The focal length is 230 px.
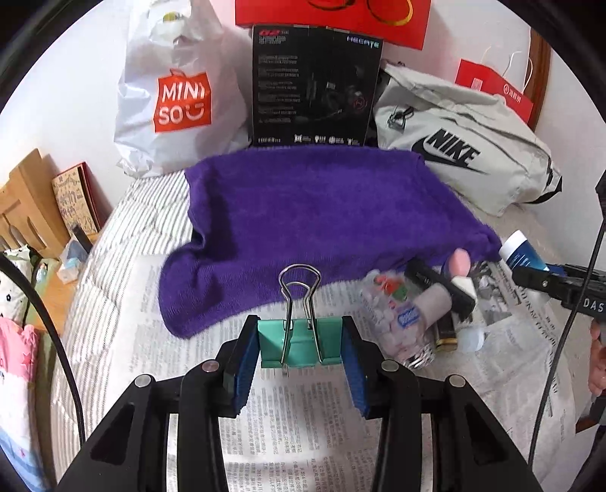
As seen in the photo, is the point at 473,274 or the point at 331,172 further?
the point at 331,172

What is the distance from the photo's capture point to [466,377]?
14.8 cm

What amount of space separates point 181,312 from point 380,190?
290 mm

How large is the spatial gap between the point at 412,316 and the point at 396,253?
0.207 feet

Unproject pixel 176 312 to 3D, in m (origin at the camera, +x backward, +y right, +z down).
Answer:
(-0.155, -0.093, 0.038)

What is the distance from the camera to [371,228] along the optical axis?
0.832 feet

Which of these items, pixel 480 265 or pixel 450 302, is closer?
pixel 450 302

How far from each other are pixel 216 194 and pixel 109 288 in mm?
169

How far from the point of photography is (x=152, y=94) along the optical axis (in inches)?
8.44

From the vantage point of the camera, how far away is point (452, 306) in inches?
6.59

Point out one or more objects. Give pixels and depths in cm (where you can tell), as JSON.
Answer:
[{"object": "black bar", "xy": [435, 280], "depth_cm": 18.4}, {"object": "purple towel", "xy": [303, 211], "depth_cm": 26.5}, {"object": "grey Nike bag", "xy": [461, 148], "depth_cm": 28.4}, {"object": "black headset box", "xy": [314, 87], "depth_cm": 30.2}, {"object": "container", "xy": [521, 251]}, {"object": "clear candy bag", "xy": [394, 318]}]

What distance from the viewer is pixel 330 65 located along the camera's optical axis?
270 millimetres

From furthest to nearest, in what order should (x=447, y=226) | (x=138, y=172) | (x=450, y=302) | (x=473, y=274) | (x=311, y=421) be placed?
1. (x=138, y=172)
2. (x=447, y=226)
3. (x=473, y=274)
4. (x=450, y=302)
5. (x=311, y=421)

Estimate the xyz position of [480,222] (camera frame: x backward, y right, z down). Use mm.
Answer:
(-230, 234, -51)

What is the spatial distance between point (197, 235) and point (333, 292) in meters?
0.131

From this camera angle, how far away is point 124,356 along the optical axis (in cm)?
14.7

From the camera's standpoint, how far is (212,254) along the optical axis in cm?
18.8

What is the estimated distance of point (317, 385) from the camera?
0.501ft
